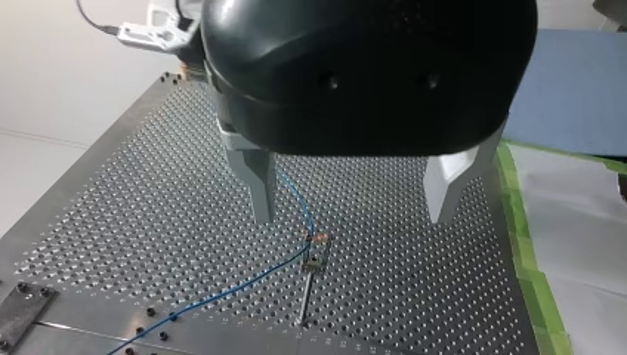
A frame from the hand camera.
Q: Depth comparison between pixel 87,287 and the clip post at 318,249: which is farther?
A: clip post at 318,249
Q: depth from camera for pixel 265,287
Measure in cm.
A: 65.0
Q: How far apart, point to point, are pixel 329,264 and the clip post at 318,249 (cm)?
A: 3.2
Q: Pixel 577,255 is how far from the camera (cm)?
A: 80.2
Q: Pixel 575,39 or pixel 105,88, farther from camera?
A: pixel 105,88
